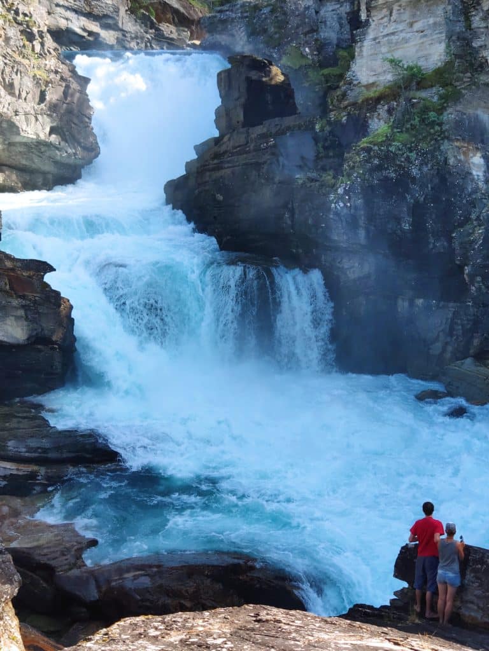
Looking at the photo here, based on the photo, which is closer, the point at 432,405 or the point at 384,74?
the point at 432,405

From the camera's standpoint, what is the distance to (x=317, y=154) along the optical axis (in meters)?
23.4

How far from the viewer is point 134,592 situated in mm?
10789

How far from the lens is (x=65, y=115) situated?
94.6 ft

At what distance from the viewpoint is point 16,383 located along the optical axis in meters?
18.0

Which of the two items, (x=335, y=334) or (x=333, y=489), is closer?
(x=333, y=489)

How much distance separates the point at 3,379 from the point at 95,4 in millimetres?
23296

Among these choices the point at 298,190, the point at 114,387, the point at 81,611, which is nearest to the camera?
the point at 81,611

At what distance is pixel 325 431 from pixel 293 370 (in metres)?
5.03

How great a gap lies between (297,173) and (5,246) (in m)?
9.96

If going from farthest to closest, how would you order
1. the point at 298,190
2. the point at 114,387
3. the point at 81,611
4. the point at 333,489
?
1. the point at 298,190
2. the point at 114,387
3. the point at 333,489
4. the point at 81,611

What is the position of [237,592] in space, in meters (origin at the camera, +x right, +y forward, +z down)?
(-0.11, 11.06, 4.47)

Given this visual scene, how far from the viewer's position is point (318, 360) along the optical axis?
2234 cm

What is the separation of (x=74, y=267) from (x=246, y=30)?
18064mm

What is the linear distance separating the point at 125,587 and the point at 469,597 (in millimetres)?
5433

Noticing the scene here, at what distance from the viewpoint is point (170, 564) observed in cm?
1124

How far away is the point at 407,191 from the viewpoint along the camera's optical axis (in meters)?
20.7

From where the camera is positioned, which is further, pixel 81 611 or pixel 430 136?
pixel 430 136

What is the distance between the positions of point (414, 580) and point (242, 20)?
30.3m

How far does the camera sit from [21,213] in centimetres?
2311

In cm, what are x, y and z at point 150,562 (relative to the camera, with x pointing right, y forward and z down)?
(-160, 1128, 405)

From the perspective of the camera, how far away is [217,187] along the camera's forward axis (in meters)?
24.3

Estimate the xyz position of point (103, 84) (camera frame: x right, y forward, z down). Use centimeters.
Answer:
(-684, 3206, -1172)
